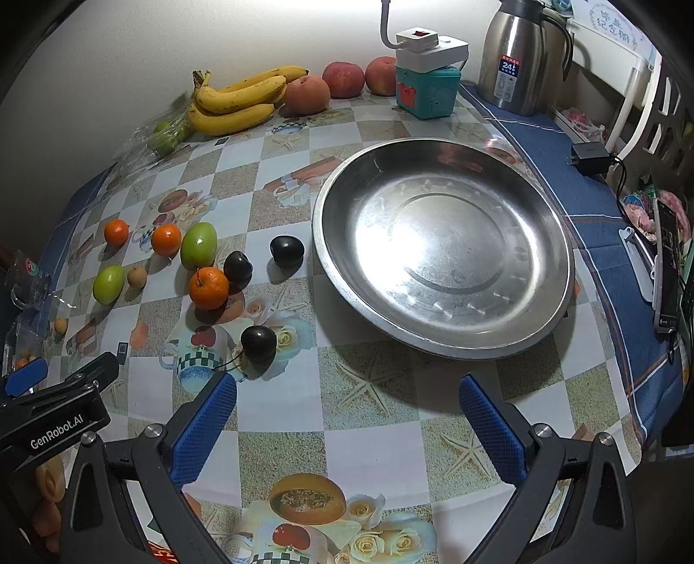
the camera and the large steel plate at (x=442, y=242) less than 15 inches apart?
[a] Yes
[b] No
a

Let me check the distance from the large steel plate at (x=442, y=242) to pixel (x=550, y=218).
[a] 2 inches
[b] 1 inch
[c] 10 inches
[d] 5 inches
d

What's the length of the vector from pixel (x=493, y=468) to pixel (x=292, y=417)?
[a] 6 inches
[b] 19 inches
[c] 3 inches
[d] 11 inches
a

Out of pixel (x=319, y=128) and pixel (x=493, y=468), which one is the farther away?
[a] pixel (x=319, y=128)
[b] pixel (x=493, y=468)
a

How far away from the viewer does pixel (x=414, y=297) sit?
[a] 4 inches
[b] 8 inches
b

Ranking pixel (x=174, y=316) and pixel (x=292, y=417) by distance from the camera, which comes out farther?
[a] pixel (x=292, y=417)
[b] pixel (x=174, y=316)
b

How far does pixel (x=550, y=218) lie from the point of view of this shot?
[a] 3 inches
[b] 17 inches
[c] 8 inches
c

